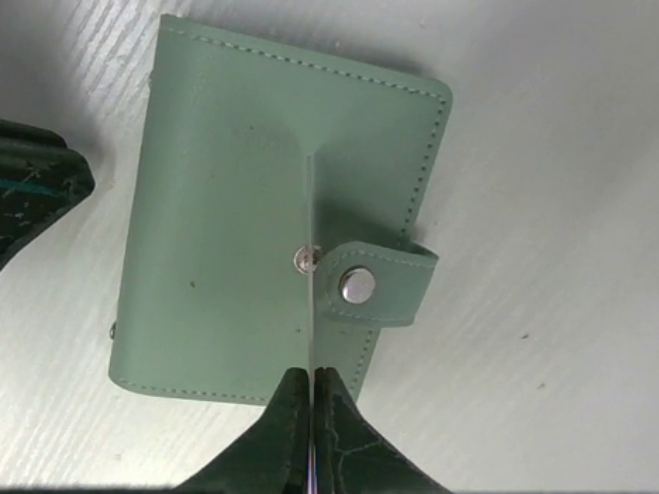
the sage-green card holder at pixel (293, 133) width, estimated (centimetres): 7.6
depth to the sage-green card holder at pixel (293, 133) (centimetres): 15.2
